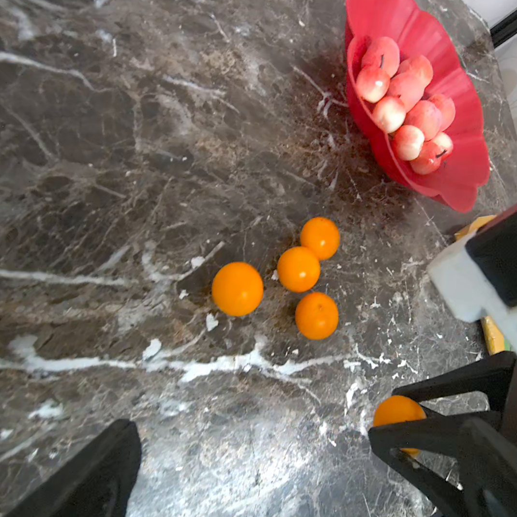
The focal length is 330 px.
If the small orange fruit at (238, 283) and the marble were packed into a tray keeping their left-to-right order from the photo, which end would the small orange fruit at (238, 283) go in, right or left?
right
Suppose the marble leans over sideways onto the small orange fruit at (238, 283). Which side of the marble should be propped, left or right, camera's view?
right
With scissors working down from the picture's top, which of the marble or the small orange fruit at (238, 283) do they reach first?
the marble
